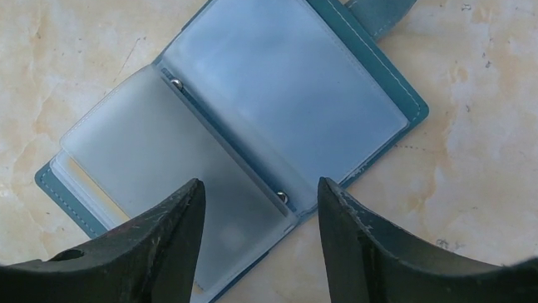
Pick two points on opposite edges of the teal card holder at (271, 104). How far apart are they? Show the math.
Physical span ~ 10.0 cm
Edges: (188, 23), (347, 185)
Span in the image = sqrt((347 - 188)**2 + (185 - 23)**2) = 227 px
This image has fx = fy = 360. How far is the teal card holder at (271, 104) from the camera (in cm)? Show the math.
Depth = focal length * physical span / span in the image = 360 * 10.0 / 227 = 15.9 cm
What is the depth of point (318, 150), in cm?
15.9
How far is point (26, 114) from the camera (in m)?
0.173
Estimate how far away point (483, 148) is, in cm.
17.1
